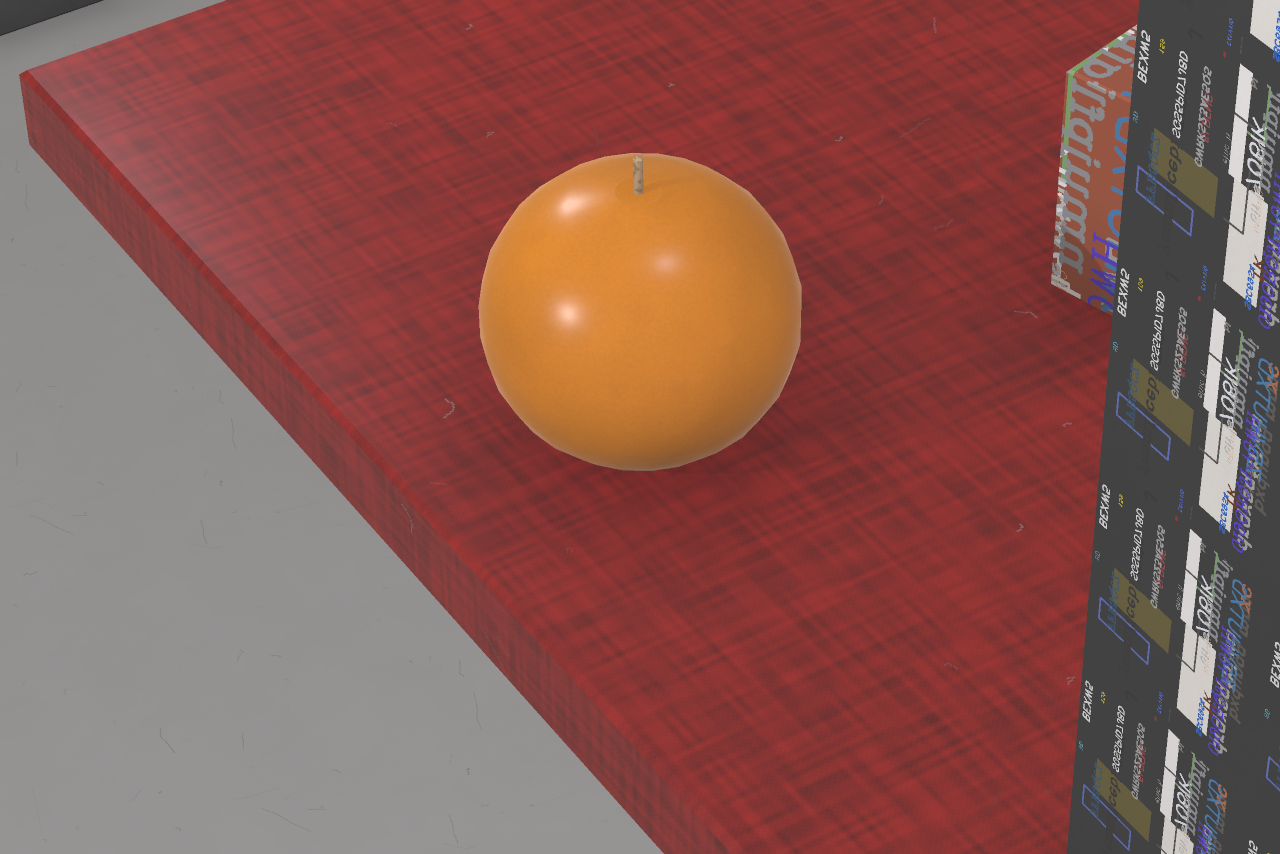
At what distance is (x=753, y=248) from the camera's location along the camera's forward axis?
3.084 ft

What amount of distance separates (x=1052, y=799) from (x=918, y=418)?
0.143 meters

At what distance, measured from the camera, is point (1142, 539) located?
2.447 feet

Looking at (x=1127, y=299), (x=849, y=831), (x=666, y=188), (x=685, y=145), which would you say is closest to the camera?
(x=1127, y=299)

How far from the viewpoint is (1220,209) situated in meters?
0.680

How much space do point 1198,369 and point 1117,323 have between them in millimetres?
25

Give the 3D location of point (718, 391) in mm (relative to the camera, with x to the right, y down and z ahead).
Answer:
(20, -9, 935)

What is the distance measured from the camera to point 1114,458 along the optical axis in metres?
0.744

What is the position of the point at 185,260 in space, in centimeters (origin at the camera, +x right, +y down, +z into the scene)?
(-12.9, -4.7, 105.5)

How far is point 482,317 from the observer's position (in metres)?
0.956

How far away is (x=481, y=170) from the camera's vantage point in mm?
1080

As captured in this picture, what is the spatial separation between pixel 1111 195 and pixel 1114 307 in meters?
0.280

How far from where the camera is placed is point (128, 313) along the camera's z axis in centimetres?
254.5

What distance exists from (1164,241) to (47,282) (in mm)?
1942

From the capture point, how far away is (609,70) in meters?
1.118

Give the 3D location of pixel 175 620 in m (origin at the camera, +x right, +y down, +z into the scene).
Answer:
(-0.288, 0.120, 2.309)

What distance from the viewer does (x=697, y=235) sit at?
932mm

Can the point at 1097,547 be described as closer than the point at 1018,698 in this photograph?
Yes

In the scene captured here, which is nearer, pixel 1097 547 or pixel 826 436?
pixel 1097 547

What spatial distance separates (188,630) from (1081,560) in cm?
141.3

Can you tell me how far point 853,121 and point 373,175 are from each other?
0.466 ft

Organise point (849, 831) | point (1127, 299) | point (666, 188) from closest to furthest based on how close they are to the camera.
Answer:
point (1127, 299), point (849, 831), point (666, 188)

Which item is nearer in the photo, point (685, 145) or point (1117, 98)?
point (1117, 98)
